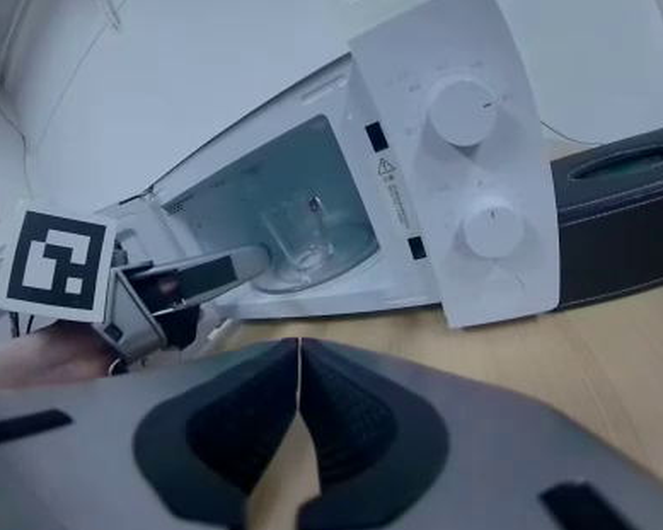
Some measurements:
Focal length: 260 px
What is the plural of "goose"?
Geese
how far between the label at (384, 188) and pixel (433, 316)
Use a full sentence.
The actual distance between the label at (384, 188) and pixel (433, 316) is close to 14.8 centimeters.
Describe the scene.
A white microwave with two dials stands open on a light wooden surface, with a clear container inside. A second gripper with a black-and-white square marker reaches in from the left, with part of a hand or arm visible behind it. A dark box with pale stitching sits to the right, and the camera's own gripper jaws fill the bottom of the view.
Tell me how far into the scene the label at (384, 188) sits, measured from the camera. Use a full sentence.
The label at (384, 188) is at a depth of 20.7 centimeters.
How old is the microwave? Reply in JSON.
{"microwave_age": null, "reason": "cannot be told from the photo"}
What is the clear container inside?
The open microwave
